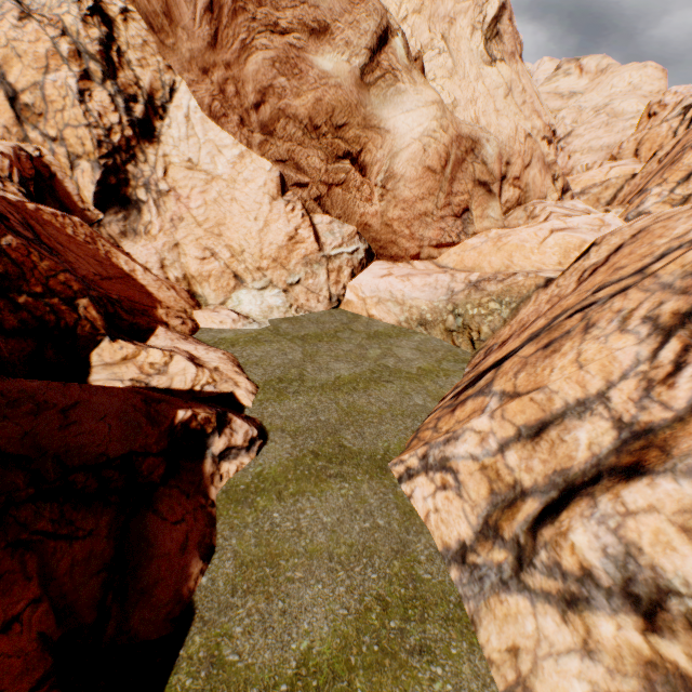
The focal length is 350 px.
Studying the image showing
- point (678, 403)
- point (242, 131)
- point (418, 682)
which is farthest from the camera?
point (242, 131)

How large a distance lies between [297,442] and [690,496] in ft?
20.5

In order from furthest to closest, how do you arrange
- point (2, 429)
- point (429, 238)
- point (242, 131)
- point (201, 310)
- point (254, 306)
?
point (429, 238) → point (242, 131) → point (254, 306) → point (201, 310) → point (2, 429)

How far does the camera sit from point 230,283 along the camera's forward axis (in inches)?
551

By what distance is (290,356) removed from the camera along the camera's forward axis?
441 inches

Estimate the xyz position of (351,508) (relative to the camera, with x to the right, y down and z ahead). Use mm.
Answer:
(111, 3029, 6441)

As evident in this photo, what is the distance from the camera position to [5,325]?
23.4 ft

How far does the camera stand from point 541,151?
21.1 metres

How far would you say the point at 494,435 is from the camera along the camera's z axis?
5953mm

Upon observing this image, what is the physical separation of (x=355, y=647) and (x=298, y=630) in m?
0.78

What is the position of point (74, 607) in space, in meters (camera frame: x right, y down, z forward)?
(-3.48, 3.34, 4.42)

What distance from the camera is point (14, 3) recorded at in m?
12.0

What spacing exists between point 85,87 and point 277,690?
1841 centimetres

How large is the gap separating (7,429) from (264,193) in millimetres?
12578

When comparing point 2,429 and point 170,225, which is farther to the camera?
point 170,225

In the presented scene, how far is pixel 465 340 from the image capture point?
1330 cm

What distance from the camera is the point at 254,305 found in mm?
13750

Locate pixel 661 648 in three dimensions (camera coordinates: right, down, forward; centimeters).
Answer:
(309, 296, 339)

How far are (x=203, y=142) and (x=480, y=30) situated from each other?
16.5 metres

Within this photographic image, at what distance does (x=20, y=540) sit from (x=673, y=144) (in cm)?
4240

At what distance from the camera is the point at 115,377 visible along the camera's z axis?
8.42 metres

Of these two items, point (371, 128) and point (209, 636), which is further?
point (371, 128)

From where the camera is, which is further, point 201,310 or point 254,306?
point 254,306
